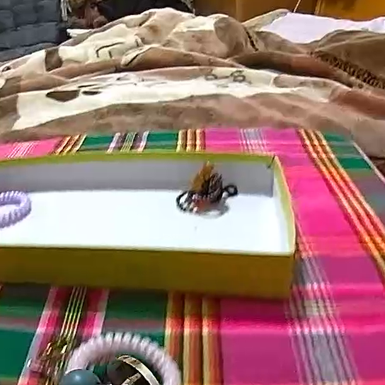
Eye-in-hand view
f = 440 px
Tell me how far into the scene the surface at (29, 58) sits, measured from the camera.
132.3 cm.
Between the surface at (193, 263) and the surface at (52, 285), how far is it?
9.6 cm.
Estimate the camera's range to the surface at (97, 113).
80.3 cm.
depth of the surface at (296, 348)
22.0 cm.
